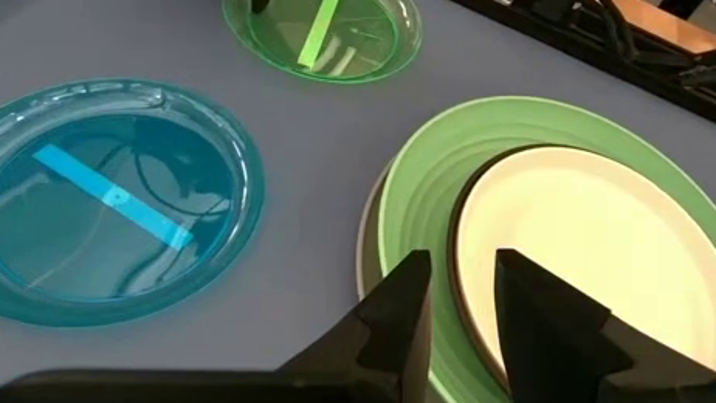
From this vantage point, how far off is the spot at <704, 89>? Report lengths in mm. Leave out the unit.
439
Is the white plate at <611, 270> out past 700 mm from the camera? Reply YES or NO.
NO.
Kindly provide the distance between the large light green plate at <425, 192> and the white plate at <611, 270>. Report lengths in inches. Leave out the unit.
5.0
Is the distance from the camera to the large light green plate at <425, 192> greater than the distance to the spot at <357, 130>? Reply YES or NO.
NO.
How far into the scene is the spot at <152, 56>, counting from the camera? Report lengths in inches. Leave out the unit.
13.8
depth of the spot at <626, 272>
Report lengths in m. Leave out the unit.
0.301
